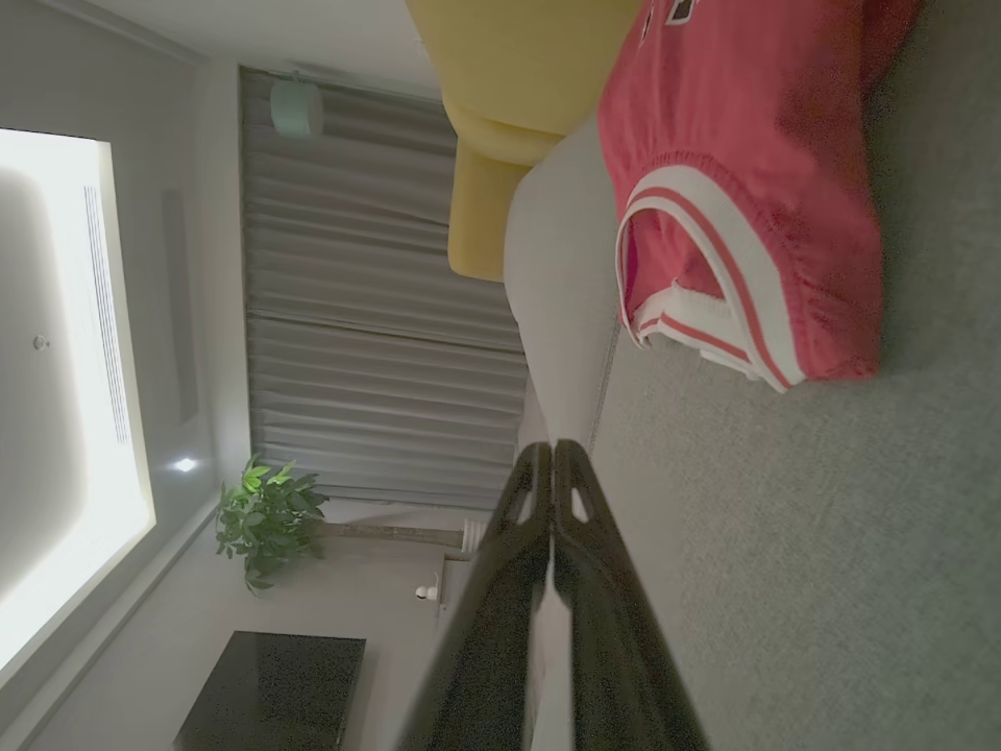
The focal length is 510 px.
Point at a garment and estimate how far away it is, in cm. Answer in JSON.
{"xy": [742, 74], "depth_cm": 15.5}
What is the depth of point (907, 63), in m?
0.153
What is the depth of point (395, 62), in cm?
235.2
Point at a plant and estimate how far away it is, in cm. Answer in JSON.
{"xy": [270, 512], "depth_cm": 333.2}
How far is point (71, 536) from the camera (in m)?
2.791
